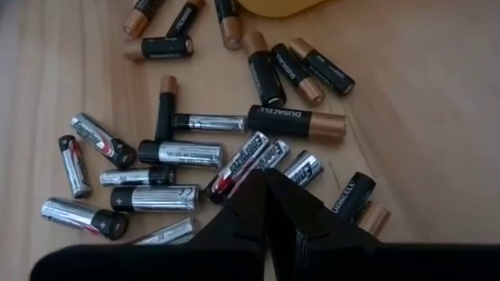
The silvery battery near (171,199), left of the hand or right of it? left
